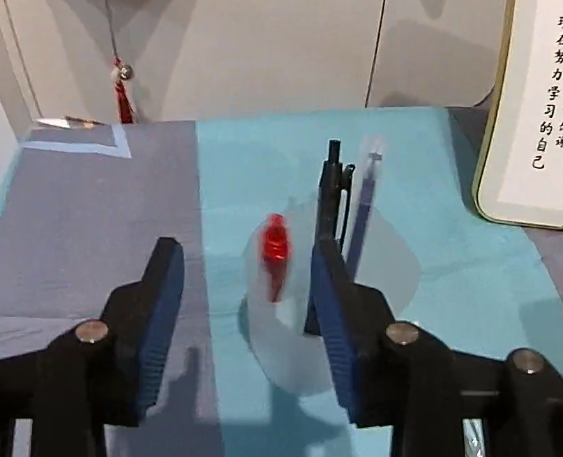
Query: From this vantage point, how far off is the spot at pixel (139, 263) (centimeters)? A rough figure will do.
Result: Approximately 28 cm.
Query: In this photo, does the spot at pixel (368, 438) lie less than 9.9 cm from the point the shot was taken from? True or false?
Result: False.
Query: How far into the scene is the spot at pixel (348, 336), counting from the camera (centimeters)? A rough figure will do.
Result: Approximately 9 cm.
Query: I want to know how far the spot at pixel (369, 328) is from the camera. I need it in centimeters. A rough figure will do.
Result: Approximately 9 cm.
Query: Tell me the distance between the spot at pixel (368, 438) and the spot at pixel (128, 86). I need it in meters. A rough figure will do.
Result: Approximately 0.54 m.
